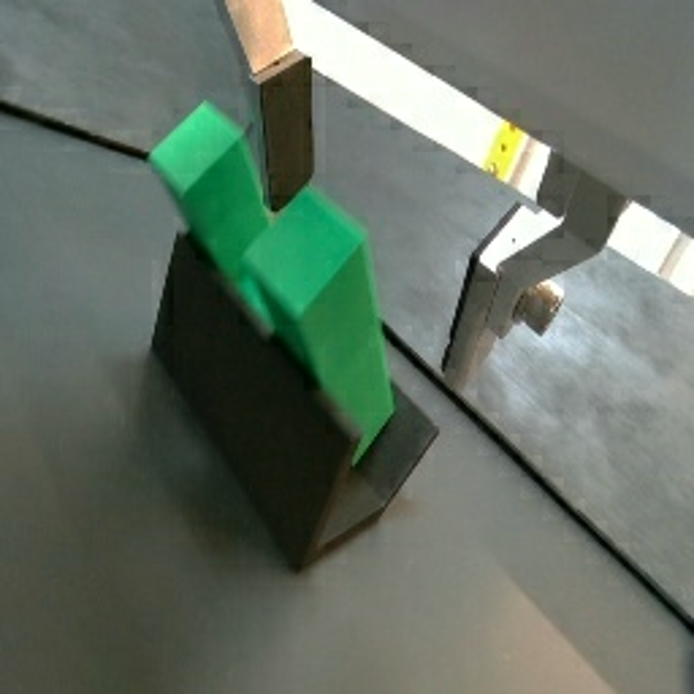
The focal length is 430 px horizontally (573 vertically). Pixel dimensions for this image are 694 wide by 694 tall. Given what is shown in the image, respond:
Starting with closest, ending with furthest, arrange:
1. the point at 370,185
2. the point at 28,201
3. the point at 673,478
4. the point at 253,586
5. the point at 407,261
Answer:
the point at 253,586
the point at 28,201
the point at 673,478
the point at 407,261
the point at 370,185

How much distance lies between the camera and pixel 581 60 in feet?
0.190

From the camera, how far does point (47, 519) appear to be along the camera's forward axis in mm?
128

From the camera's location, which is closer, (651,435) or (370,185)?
(651,435)

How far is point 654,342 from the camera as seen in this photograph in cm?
35.4

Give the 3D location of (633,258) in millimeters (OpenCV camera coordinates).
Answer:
(307, -71, 438)

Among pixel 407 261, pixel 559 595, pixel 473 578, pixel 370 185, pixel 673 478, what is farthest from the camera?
pixel 370 185

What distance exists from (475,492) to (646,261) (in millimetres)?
307

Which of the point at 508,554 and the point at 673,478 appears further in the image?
the point at 673,478

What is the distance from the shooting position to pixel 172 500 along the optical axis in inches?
6.10

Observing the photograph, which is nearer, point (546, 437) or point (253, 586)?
point (253, 586)

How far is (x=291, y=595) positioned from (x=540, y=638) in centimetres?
12.5

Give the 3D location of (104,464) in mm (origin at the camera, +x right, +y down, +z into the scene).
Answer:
(-84, 31, 152)

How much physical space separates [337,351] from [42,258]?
0.182 metres

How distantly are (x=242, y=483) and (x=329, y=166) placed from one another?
0.400m

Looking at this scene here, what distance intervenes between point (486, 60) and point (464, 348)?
6.1cm

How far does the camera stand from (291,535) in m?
0.160

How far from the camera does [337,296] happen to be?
0.449 ft

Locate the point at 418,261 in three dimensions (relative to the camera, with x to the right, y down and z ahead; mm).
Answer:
(81, -67, 430)

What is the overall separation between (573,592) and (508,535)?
40 millimetres

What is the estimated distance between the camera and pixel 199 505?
159mm

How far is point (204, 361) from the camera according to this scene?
19.0 cm

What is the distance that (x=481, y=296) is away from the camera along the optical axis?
0.104 meters
